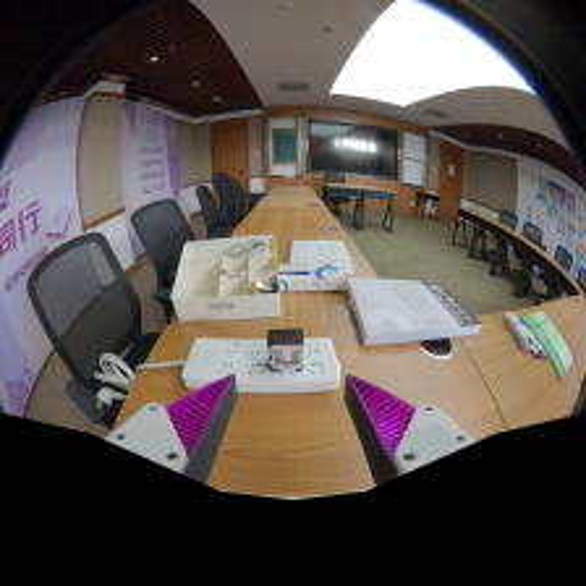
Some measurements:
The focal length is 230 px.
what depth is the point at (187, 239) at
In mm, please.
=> Roughly 1270 mm.
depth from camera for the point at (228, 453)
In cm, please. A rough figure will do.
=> Roughly 21 cm.
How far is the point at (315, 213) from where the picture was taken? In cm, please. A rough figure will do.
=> Roughly 129 cm.
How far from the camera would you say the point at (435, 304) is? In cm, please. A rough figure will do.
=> Roughly 43 cm.
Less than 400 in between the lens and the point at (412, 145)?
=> Yes.
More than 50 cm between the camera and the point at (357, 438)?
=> No.
